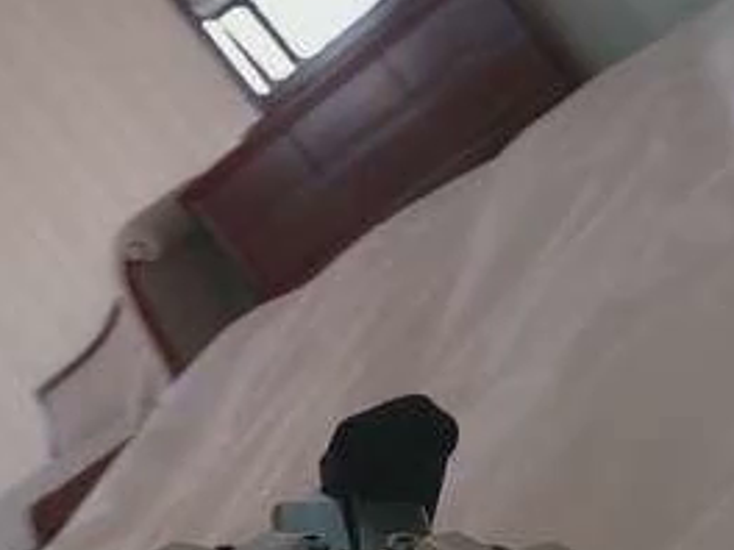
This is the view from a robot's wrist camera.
distance camera the spot at (23, 26)
A rough figure will do. Write numbers in words. three hundred fifty-three centimetres
Any idea how far the spot at (126, 270) is from the spot at (23, 26)? A rough figure will do. Write numbers in words. one hundred nine centimetres
Is the separation between the spot at (73, 420) and the camera under 680 centimetres? Answer yes or no. yes
In terms of distance to the camera, which is greater: the spot at (76, 298) or the spot at (126, 270)? the spot at (76, 298)
Report the depth value at the spot at (15, 304). A rough figure will do. Write numbers in words. three hundred eighty-six centimetres
Based on this photo, what's the distance between the spot at (148, 179) and the spot at (312, 29)? A rough figure will do. Write numbers in words. seventy-six centimetres
What's the distance to the spot at (312, 29) from the camera position? A rough figure will do. Write numbers in words. three hundred thirty-eight centimetres
Looking at this photo, what's the depth of the spot at (148, 179)? A rough figure will do. Write numbers in words. three hundred sixty-two centimetres
